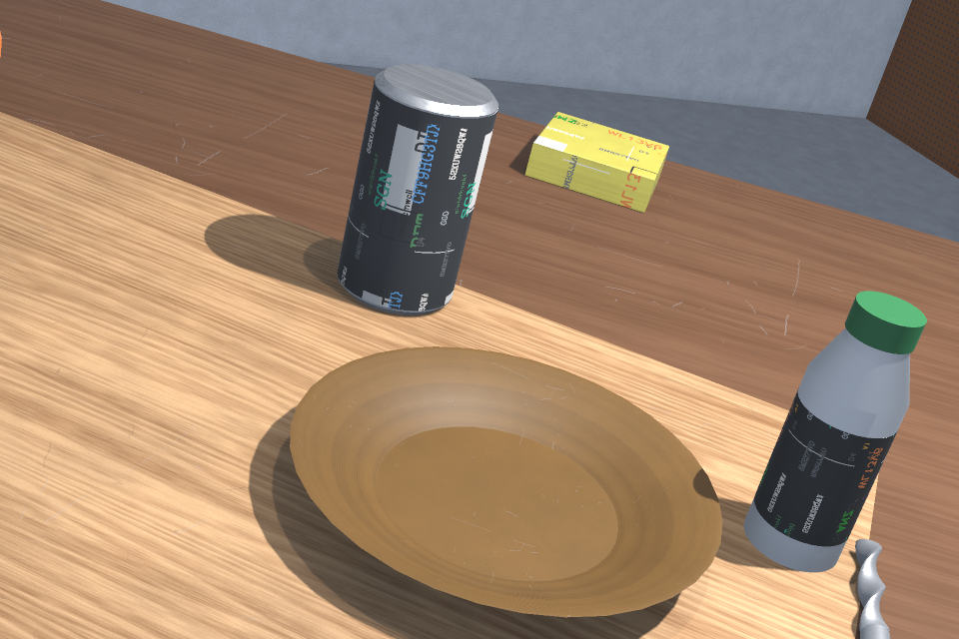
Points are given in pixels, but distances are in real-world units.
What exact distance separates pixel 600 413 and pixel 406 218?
0.145 metres

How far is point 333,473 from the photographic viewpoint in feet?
1.695

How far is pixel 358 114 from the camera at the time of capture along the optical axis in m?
0.945

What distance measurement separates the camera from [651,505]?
1.824 ft

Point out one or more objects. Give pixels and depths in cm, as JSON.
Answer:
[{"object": "bottle", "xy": [836, 435], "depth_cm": 52.5}]

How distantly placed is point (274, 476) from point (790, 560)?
23.0 cm

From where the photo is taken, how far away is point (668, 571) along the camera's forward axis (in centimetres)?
50.4

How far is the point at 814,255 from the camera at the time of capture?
904mm

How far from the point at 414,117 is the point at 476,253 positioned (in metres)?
0.165

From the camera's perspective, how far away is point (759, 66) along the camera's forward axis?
4.590 m

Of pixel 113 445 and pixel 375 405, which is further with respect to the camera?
pixel 375 405

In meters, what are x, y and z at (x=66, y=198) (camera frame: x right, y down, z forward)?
(-0.235, -0.069, 0.712)

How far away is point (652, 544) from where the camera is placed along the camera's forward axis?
531 millimetres

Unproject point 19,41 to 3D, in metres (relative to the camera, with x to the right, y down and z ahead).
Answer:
(-0.338, -0.204, 0.917)

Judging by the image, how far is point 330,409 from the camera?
1.807 ft

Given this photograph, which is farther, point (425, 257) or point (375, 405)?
point (425, 257)

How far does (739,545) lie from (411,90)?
0.898 ft

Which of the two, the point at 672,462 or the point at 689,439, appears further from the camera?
the point at 689,439
